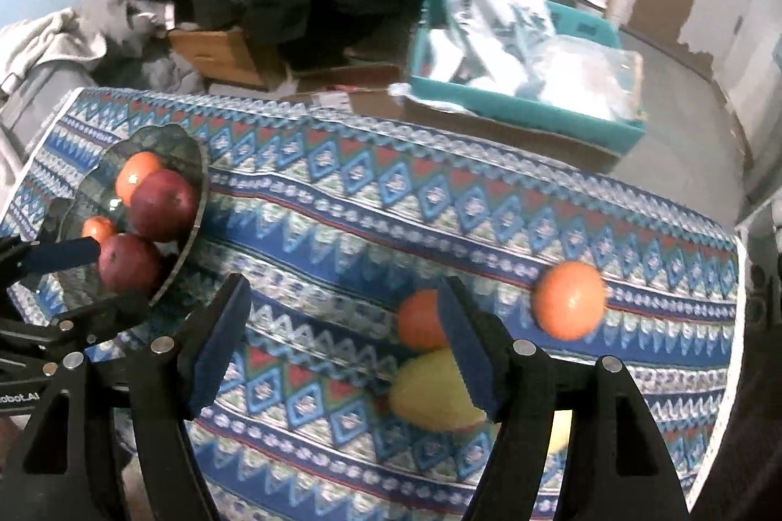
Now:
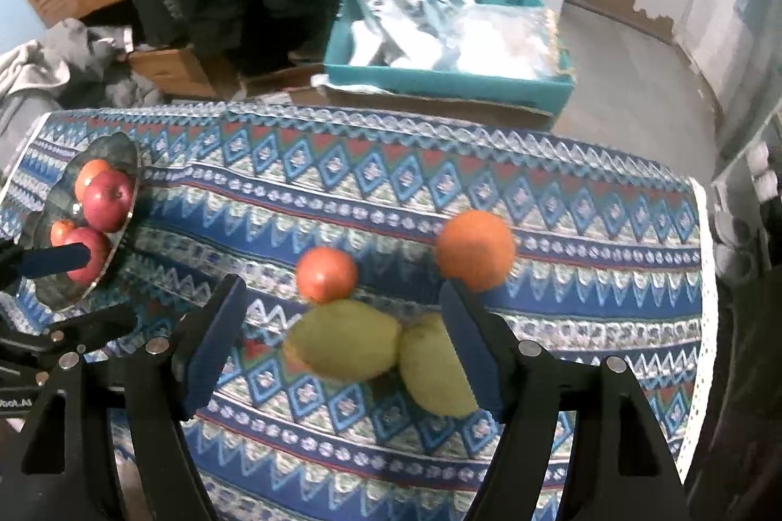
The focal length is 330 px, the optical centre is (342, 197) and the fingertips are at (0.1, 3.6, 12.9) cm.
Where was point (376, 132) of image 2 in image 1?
[479, 165]
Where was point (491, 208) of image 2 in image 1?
[579, 255]
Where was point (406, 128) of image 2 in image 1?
[509, 164]
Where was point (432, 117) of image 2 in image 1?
[527, 152]
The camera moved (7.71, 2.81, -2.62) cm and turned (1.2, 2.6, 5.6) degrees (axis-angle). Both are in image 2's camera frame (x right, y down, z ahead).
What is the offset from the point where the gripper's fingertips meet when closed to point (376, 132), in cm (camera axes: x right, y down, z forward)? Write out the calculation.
Match in image 1: (479, 165)
Lens distortion: too large to triangulate
Estimated depth ≈ 31.4 cm
Right of the camera = (x − centre x) × depth / focal length = (376 − 342) × 31.4 / 330 = 3.2 cm
Down from the camera = (y − centre y) × depth / focal length = (132 − 197) × 31.4 / 330 = -6.2 cm
Offset = (right, down, depth) − fingertips = (3.2, -6.2, 31.4) − (0.1, 3.6, 12.9) = (3.1, -9.8, 18.5) cm
Between the fingers? no
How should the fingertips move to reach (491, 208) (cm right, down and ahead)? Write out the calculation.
Match in image 1: (579, 255)
Lens distortion: too large to triangulate
Estimated depth ≈ 27.8 cm
Right of the camera ≈ 13.5 cm
Down from the camera ≈ 1.0 cm
Offset = (right, down, depth) − fingertips = (13.5, 1.0, 27.8) − (0.1, 3.6, 12.9) = (13.4, -2.6, 14.9) cm
Between the fingers? no
